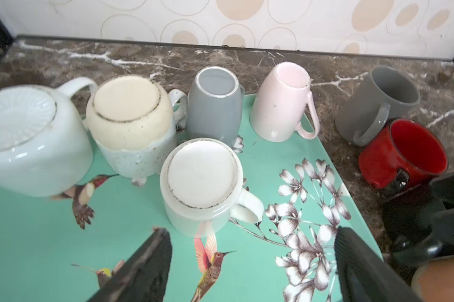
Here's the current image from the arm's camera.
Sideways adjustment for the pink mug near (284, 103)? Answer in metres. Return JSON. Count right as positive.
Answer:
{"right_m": 0.047}
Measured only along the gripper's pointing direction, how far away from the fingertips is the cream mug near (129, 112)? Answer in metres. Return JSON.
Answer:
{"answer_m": 0.143}
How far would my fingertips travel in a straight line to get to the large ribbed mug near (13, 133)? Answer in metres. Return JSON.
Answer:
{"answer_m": 0.241}
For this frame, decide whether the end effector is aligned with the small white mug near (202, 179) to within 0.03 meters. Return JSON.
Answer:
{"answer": false}
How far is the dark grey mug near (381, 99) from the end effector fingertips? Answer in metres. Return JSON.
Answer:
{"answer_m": 0.300}
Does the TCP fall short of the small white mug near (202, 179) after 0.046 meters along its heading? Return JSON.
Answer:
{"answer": true}
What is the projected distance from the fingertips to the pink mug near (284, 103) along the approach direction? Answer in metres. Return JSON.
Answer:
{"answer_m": 0.214}
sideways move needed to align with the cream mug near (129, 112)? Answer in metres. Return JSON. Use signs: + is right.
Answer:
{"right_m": -0.124}
